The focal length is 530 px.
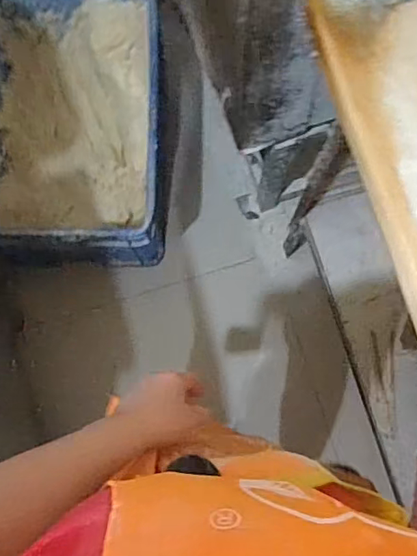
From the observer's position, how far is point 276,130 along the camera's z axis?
0.95 meters

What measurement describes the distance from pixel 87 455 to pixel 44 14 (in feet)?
3.84

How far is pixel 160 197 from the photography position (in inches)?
54.29

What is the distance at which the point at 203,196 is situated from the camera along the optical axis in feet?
4.49

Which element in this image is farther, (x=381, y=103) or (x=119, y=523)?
(x=381, y=103)

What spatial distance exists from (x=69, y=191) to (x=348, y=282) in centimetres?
67.9

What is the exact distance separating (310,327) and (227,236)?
0.31m

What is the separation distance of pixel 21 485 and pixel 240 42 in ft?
1.84

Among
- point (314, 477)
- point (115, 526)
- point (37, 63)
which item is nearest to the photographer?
point (115, 526)

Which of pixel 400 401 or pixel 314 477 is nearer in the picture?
pixel 314 477

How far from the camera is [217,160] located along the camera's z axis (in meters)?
1.36

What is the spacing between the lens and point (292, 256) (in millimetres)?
1324

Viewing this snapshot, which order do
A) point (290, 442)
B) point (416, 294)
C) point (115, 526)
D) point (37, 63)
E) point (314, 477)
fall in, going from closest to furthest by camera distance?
point (115, 526), point (314, 477), point (416, 294), point (290, 442), point (37, 63)

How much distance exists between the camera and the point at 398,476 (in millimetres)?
989

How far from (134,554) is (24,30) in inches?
56.25

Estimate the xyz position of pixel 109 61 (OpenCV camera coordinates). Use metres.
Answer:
(-0.226, -0.492, 1.329)

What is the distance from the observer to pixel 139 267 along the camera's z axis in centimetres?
133.7

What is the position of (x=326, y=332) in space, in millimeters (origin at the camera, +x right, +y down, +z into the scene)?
(300, 141, 1307)

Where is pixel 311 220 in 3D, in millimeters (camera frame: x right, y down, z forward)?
(212, -111, 1085)

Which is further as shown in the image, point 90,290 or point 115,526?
point 90,290

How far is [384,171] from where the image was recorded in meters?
0.58

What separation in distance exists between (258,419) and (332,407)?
188mm

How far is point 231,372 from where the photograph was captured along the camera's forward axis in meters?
1.31
